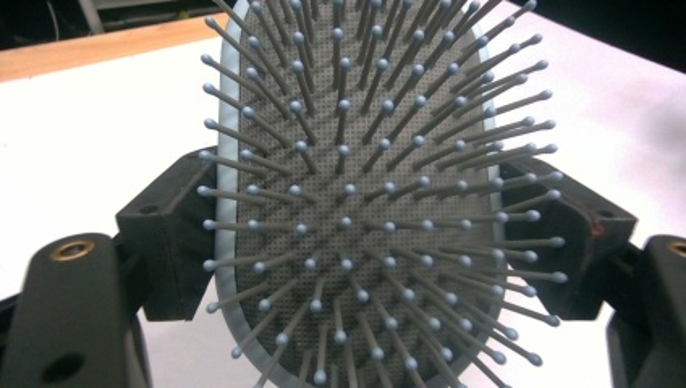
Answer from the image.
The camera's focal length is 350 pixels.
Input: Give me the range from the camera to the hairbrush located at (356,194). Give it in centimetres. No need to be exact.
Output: 9 centimetres.
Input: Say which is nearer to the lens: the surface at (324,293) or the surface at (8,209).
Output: The surface at (324,293).
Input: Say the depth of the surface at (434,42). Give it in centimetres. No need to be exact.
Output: 10 centimetres.
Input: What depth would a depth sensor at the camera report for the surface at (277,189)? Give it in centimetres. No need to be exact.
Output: 9 centimetres.
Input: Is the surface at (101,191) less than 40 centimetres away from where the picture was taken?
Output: Yep.
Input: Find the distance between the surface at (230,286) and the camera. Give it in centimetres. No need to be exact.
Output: 9 centimetres.
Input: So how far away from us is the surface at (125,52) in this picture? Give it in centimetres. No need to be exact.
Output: 35 centimetres.
